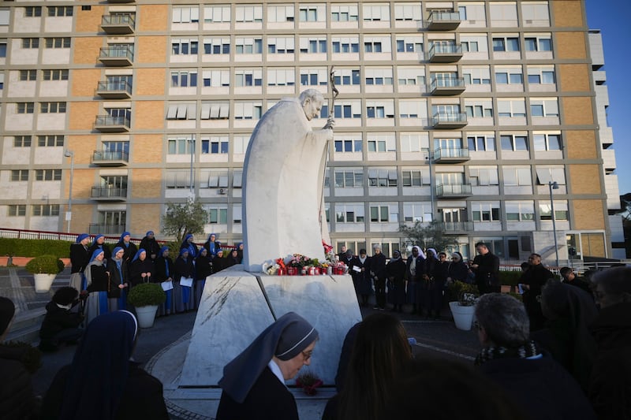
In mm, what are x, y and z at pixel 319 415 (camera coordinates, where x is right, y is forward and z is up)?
(41, 4191, -2384)

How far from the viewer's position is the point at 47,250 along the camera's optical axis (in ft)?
73.2

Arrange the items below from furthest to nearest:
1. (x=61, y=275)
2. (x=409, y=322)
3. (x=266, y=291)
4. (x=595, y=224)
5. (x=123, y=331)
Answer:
(x=595, y=224) > (x=61, y=275) > (x=409, y=322) > (x=266, y=291) > (x=123, y=331)

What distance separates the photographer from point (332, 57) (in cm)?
3700

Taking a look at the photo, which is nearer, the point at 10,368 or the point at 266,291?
the point at 10,368

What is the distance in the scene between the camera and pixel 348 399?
164 cm

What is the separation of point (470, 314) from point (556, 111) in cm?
3706

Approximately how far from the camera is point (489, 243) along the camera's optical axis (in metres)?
35.6

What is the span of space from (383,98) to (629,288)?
36.5 m

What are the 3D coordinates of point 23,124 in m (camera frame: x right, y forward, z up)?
(-28.92, 35.81, 8.51)

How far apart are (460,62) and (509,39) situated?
585 cm

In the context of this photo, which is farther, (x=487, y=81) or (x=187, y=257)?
(x=487, y=81)

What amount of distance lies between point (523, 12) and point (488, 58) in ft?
21.0

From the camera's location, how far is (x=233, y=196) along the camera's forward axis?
1396 inches

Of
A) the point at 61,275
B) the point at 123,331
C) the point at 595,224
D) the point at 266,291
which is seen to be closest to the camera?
the point at 123,331

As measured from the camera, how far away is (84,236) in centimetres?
959

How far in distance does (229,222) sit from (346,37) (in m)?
22.3

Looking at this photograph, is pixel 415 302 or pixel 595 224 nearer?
pixel 415 302

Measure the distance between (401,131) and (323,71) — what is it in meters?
10.1

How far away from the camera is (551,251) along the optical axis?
108 ft

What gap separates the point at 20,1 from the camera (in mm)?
36875

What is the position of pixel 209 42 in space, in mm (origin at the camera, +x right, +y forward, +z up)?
(-10901, 37188, 17263)

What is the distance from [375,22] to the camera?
37312 mm
